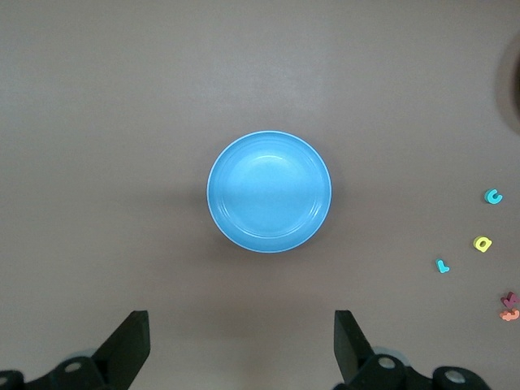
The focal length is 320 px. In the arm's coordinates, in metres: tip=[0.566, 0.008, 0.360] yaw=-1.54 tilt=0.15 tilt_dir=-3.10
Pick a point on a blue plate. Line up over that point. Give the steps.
Blue plate: pixel (270, 190)
Spot straight below the gripper: (255, 185)
Offset right in the image ≈ 0.024 m
Offset up in the image ≈ -0.009 m
Image right, in the arm's axes = (cos(yaw), sin(yaw)) = (cos(-1.54), sin(-1.54)) = (0.031, -1.000)
Image up, in the arm's axes = (-sin(yaw), cos(yaw)) = (1.000, 0.031)
Move = offset right * image right + offset up * image up = 0.024 * (0.031, -1.000) + (-0.009) * (1.000, 0.031) = (-0.008, -0.024) m
Target = tip + move = (0.566, 0.008) + (-0.008, -0.024) = (0.558, -0.016) m
Distance to move = sqrt((-0.008)^2 + (-0.024)^2) = 0.025 m
Lined up already (within 0.02 m)? 0.025 >= 0.02, so no
